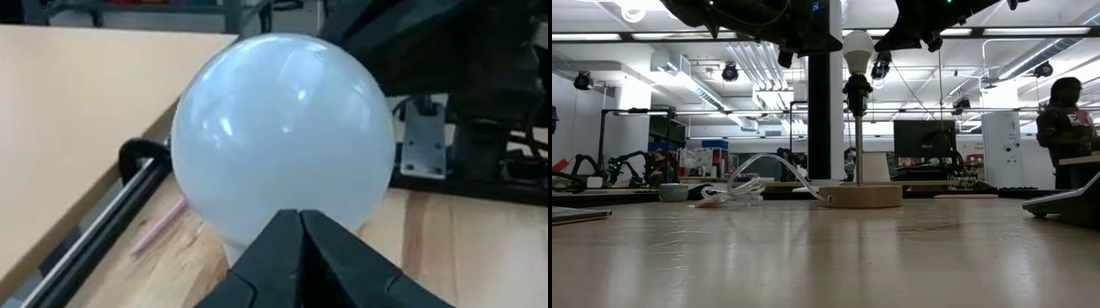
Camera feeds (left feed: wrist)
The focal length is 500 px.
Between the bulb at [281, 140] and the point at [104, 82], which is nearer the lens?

The bulb at [281, 140]

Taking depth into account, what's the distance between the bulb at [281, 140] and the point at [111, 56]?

0.921 meters

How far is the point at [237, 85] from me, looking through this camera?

0.147 meters

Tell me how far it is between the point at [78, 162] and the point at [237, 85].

0.544 meters

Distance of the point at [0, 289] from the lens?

0.452 meters

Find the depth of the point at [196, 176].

0.148 meters

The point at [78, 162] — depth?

0.633 meters

